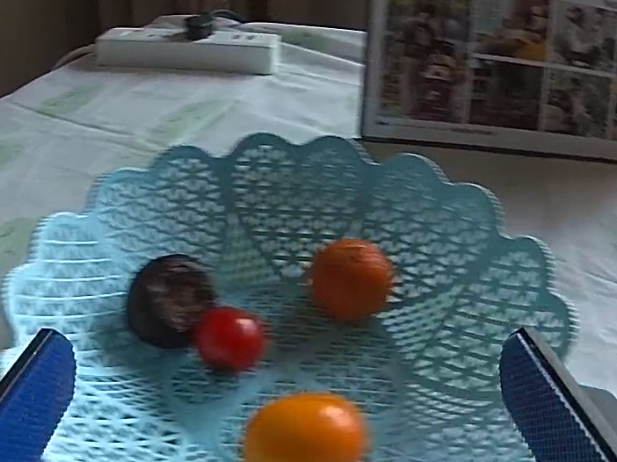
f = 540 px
the red tomato near 232,336 est. width (cm): 2.9
direct distance the red tomato near 232,336–the white power strip near 232,51 (cm): 35.7
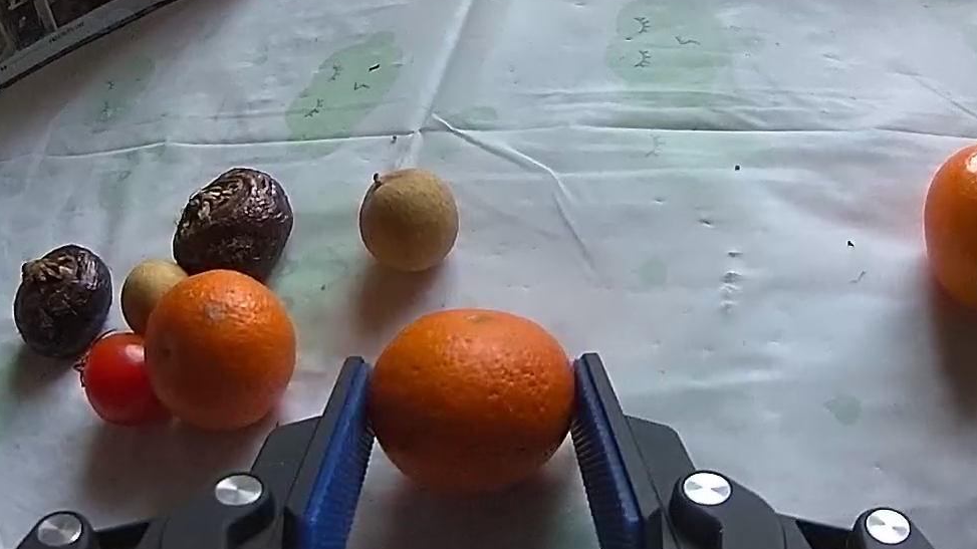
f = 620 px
the orange fruit near 469,396 est. width (cm): 3.7
direct distance the large orange near 218,342–the orange fruit near 469,396 (cm): 6.1
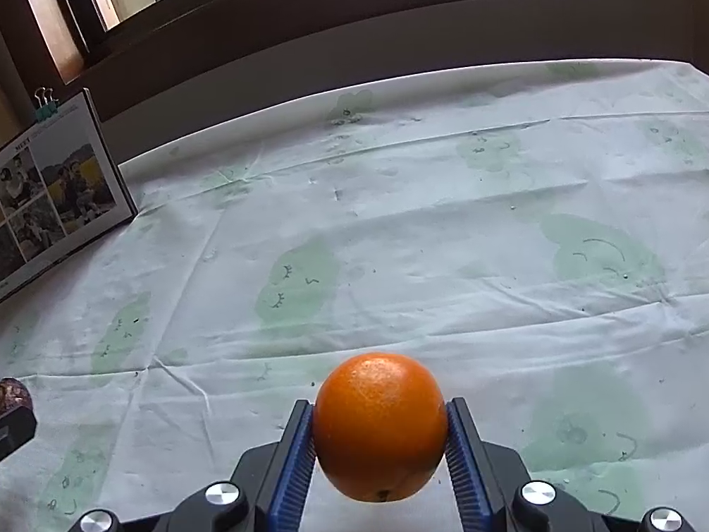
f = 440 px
the orange near 378,409 est. width (cm): 3.4
